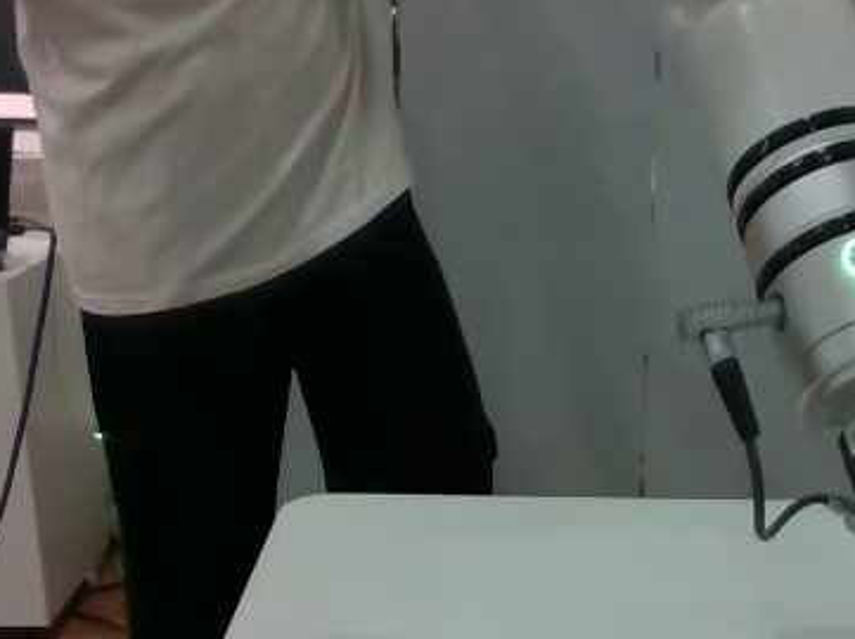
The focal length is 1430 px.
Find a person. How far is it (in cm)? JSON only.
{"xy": [242, 313], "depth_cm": 123.5}
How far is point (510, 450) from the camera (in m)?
2.03
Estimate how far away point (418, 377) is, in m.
1.34
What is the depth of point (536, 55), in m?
1.81
